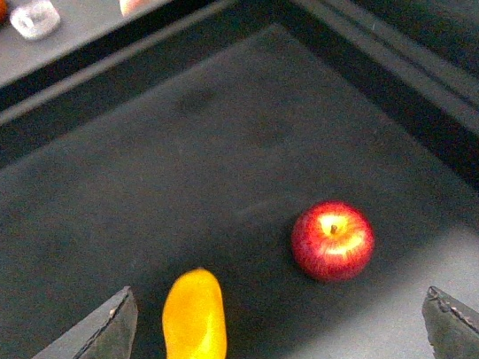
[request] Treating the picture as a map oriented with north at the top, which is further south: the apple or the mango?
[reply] the mango
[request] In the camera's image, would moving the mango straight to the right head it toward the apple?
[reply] yes
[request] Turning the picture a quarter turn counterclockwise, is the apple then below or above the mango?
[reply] above
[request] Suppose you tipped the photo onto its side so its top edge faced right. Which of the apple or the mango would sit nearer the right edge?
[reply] the apple
